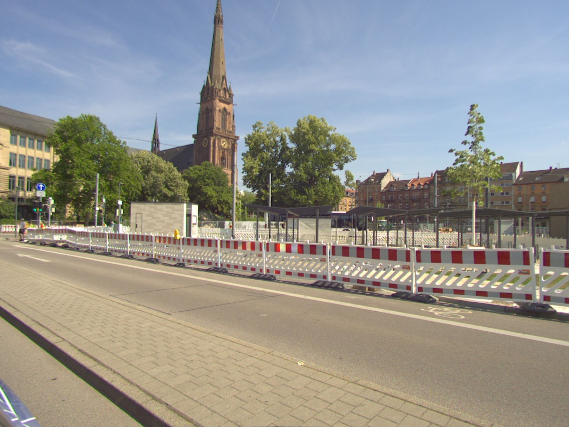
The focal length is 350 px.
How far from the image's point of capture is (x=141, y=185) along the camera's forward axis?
6970 centimetres

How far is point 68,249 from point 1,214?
4639cm

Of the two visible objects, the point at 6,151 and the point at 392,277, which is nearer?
the point at 392,277

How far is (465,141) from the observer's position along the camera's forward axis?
12.9 metres

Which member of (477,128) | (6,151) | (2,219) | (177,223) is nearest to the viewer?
(477,128)

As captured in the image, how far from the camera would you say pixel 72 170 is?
215ft

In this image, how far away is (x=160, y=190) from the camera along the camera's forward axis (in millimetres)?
72408

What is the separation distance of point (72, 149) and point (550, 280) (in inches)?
2683

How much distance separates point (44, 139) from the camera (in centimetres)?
7589

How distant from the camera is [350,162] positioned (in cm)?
6135

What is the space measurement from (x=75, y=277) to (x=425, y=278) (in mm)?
9936

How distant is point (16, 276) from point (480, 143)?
14.6 meters

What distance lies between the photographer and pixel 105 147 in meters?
63.5

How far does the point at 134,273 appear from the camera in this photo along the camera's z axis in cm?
1095

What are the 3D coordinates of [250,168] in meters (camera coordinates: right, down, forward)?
(-6.23, -8.08, 65.41)

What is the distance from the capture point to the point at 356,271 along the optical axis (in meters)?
12.4

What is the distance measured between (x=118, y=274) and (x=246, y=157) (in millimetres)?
54771

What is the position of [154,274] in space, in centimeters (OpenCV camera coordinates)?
(-395, 180, 1078)

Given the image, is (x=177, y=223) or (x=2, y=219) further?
(x=2, y=219)

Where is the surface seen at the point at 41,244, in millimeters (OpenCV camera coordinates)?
(-16533, 2046, 24018)

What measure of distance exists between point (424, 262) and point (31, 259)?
1481 centimetres

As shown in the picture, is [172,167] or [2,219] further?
[172,167]

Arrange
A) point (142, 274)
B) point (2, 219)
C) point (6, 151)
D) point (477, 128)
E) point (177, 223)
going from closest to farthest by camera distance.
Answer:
point (142, 274) → point (477, 128) → point (177, 223) → point (2, 219) → point (6, 151)
